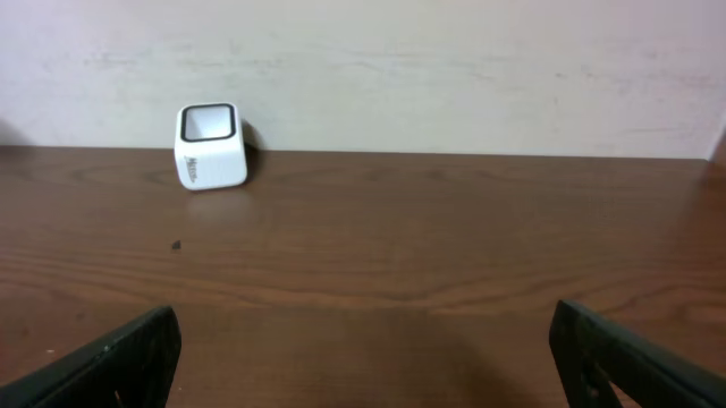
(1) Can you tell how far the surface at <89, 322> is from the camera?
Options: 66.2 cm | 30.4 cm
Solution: 30.4 cm
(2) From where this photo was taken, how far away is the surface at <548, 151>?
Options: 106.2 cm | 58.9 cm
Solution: 58.9 cm
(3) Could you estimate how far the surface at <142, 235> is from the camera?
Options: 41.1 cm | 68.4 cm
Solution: 41.1 cm
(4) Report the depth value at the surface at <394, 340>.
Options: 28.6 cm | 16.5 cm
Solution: 28.6 cm
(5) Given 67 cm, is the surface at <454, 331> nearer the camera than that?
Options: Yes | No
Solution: Yes
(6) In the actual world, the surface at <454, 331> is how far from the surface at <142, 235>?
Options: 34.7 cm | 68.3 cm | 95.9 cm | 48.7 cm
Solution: 34.7 cm
